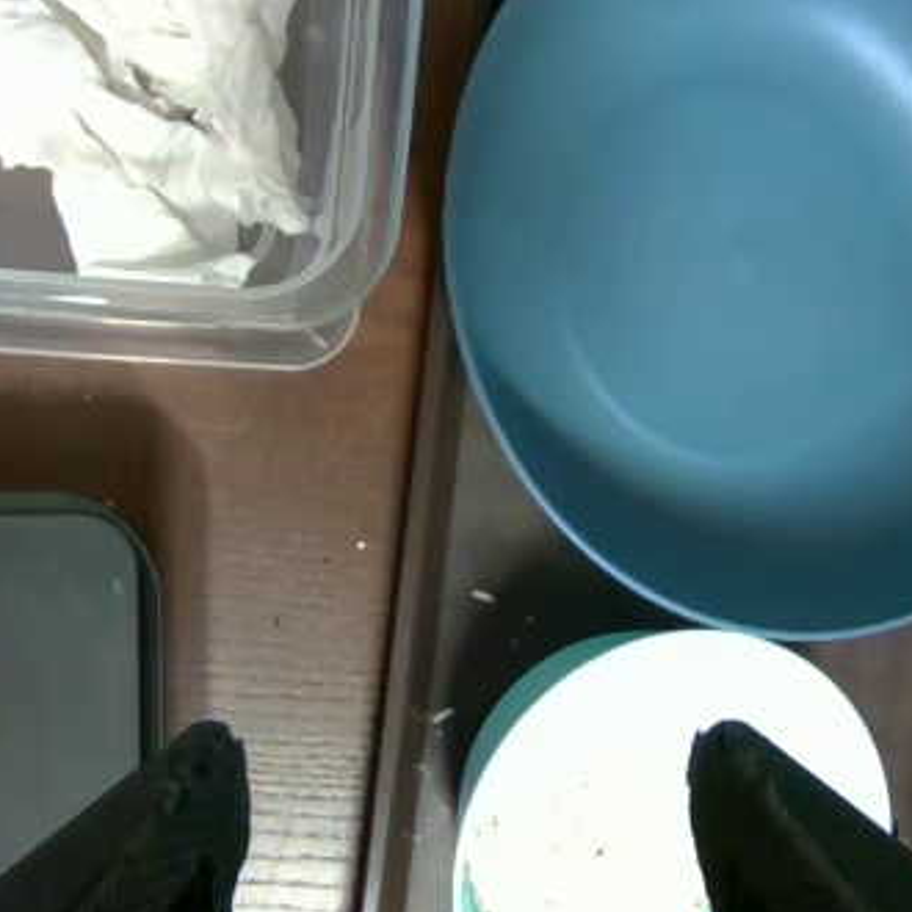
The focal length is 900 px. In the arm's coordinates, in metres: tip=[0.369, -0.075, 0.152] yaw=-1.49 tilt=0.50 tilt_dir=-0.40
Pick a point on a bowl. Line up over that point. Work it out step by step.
Bowl: at (797, 205)
Going straight down, the gripper lands at: (317, 565)
Error right in the picture ≈ 0.144 m
Error up in the picture ≈ 0.109 m
Picture right, in the arm's axes = (cos(yaw), sin(yaw)) = (cos(-1.49), sin(-1.49)) = (0.081, -0.997)
Picture up, in the arm's axes = (-sin(yaw), cos(yaw)) = (0.997, 0.081)
Move = error right * picture right + error up * picture up = 0.144 * (0.081, -0.997) + 0.109 * (0.997, 0.081) = (0.120, -0.135) m
Target = tip + move = (0.369, -0.075) + (0.120, -0.135) = (0.489, -0.210) m
Distance to move = sqrt(0.120^2 + (-0.135)^2) = 0.181 m
Lined up before the move (within 0.02 m)? 0.181 >= 0.02, so no
